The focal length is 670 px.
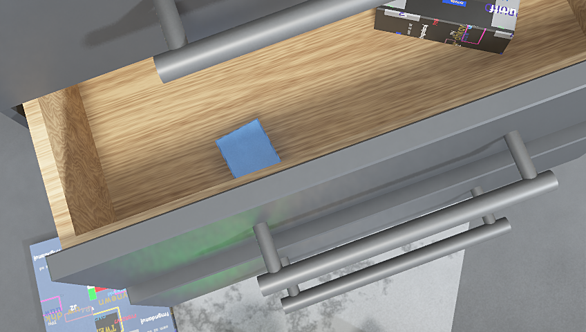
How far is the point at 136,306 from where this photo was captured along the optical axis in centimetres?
71.7

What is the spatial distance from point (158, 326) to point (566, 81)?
52.8 cm

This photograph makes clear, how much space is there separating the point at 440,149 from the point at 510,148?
0.05m

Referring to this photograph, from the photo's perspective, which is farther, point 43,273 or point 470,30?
point 43,273

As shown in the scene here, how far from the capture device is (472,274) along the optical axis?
28.01 inches

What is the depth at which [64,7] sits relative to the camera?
248mm

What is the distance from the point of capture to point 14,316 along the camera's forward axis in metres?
0.73

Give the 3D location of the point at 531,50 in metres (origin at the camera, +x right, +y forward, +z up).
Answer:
(0.146, 0.411, 0.071)

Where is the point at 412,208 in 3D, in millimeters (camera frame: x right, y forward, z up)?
(78, 439, -28)

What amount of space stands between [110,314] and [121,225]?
430 mm

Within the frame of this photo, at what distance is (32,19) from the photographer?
0.814 ft

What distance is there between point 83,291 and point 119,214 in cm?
35.7

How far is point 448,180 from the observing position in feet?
1.34

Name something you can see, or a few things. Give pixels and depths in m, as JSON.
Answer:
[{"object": "block", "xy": [247, 149], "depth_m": 0.391}]

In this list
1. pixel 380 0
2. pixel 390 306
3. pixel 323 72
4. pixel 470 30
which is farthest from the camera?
pixel 390 306

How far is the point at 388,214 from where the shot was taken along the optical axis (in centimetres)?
42.7

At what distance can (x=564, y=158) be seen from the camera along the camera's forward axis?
1.560 feet

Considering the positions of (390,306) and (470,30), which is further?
(390,306)
